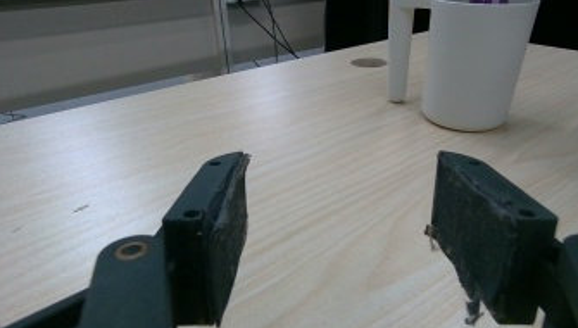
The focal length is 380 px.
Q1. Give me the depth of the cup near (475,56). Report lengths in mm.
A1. 260 mm

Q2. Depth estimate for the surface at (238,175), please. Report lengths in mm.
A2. 95 mm

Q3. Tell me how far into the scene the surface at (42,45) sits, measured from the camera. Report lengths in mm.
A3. 1255 mm

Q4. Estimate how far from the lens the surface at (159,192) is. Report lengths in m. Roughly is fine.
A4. 0.25 m

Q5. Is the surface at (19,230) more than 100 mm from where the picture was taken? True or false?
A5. true

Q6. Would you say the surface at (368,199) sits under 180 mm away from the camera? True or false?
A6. false

